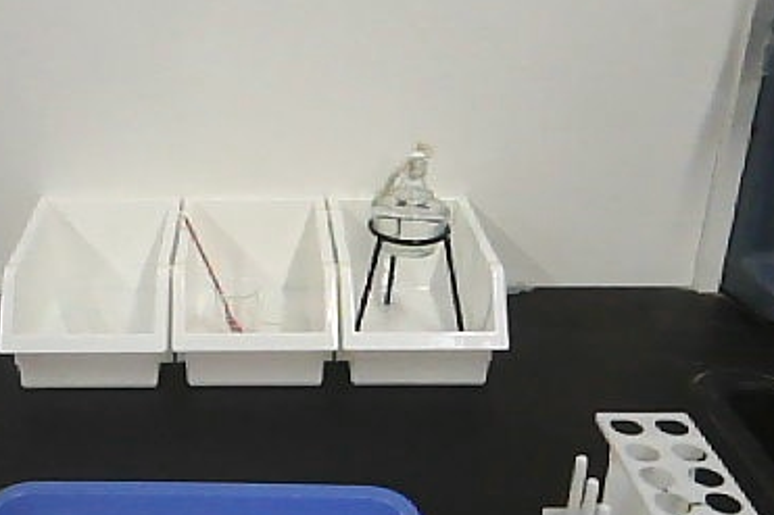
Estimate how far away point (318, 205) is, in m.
1.122
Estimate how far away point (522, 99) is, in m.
1.079
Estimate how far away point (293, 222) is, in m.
1.128
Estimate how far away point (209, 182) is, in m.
1.119
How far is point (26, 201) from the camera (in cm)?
112.0
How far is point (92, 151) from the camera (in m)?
1.101
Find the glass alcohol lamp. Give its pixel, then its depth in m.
(409, 219), 1.016 m
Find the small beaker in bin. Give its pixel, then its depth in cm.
(230, 307), 107.4 cm
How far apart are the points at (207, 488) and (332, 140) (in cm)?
45.0
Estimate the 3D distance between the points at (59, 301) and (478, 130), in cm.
49.2
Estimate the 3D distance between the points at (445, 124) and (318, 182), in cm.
15.0
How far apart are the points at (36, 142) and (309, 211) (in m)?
0.303
